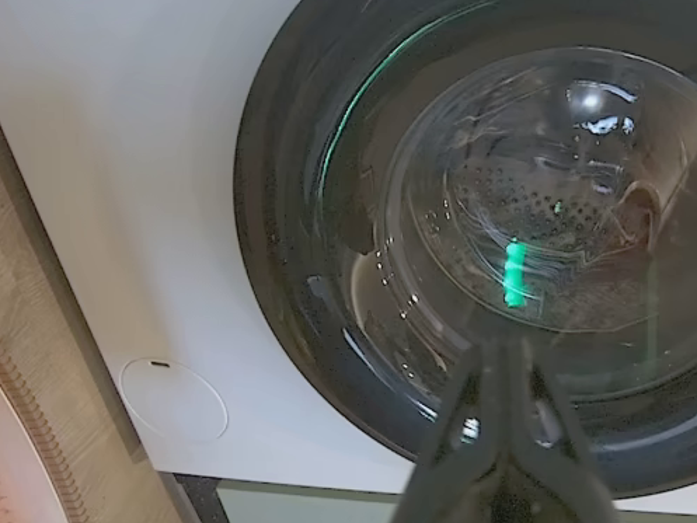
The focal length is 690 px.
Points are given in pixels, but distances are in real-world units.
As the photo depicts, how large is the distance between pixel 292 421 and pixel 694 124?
0.455 meters

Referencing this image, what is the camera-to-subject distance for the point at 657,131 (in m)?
0.435

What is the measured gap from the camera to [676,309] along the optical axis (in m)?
0.499

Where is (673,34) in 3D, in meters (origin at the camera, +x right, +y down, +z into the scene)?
(0.192, -0.138, 0.382)

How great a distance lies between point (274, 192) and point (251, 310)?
145 mm

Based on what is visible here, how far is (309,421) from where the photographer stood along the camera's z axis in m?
0.677

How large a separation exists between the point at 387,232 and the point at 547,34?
0.191 m

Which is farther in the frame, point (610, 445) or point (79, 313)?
point (79, 313)

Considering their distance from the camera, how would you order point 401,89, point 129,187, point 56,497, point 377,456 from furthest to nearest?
point 377,456
point 129,187
point 56,497
point 401,89

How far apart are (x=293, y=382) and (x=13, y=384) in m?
0.240

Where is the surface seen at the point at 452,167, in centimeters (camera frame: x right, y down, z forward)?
(7.6, -7.0, 50.8)

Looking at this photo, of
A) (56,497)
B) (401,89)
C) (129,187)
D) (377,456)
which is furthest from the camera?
(377,456)

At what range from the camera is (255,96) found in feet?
1.576

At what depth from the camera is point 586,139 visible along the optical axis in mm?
460

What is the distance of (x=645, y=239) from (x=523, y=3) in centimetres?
19.6

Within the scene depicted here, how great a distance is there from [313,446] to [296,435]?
0.020 meters

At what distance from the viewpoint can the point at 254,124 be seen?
48.9 centimetres

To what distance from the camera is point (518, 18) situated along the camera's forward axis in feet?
1.367

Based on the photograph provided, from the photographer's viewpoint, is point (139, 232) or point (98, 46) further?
point (139, 232)

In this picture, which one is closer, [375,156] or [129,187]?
[375,156]

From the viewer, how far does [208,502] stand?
33.05 inches

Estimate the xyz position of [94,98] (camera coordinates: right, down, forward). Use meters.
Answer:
(-0.180, -0.119, 0.562)

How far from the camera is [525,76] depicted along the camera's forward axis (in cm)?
44.8
